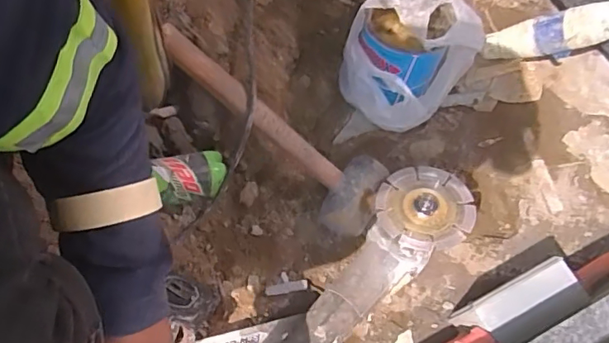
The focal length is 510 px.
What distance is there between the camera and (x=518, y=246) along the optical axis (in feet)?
2.252

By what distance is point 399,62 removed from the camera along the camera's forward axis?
2.150 ft

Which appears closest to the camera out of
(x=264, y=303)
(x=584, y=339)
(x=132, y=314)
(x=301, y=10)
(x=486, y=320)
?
(x=132, y=314)

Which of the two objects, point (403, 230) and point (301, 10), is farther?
point (301, 10)

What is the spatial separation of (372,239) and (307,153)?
0.129 metres

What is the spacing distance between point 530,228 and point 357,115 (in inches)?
10.61

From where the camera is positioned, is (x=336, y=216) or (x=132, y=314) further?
(x=336, y=216)

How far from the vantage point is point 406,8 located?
26.61 inches

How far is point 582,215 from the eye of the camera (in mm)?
719

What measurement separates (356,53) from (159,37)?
9.36 inches

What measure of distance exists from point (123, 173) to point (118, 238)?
0.156 ft

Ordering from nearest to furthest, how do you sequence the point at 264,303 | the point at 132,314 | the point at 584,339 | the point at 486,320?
the point at 132,314 < the point at 584,339 < the point at 486,320 < the point at 264,303

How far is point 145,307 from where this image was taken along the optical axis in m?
0.366

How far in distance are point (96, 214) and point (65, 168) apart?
1.50 inches

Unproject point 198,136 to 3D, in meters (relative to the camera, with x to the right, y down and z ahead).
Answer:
(-0.137, -0.043, 0.650)

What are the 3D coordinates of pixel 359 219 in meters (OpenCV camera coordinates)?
(0.064, 0.060, 0.630)

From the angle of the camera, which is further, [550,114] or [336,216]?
[550,114]

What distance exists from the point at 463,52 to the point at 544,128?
20.7 centimetres

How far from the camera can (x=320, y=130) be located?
2.316ft

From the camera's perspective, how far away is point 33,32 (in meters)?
0.216

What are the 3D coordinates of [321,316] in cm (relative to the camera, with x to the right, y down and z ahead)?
(1.7, 15.9, 55.3)

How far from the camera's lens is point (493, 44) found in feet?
2.562

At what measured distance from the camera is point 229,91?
1.989 ft
